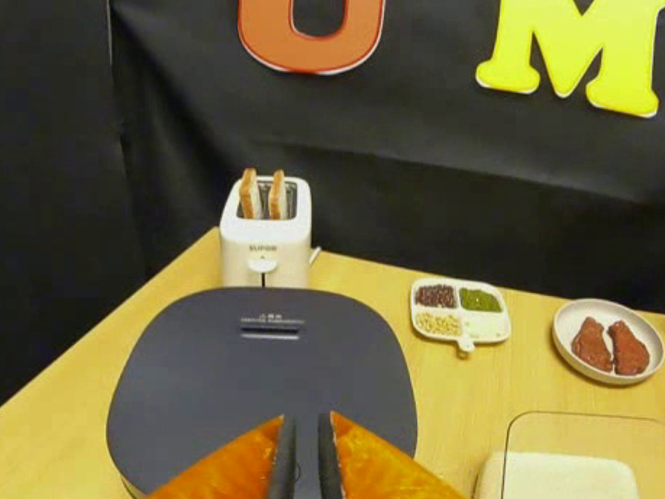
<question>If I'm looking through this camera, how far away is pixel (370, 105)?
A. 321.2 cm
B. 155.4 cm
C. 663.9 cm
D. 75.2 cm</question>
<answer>D</answer>
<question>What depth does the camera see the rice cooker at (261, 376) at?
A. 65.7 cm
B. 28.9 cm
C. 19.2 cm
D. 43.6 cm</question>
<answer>B</answer>
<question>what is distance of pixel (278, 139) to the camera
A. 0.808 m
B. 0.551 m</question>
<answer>A</answer>
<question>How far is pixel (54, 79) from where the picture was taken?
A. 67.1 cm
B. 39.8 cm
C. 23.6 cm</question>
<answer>A</answer>
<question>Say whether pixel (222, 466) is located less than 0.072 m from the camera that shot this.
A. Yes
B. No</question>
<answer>B</answer>
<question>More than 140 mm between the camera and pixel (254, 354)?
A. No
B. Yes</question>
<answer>B</answer>
